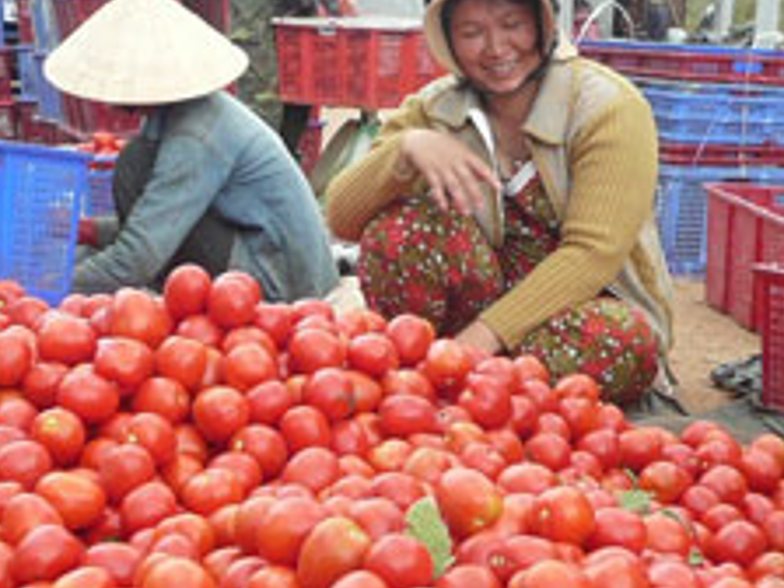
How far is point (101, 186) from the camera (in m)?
6.64
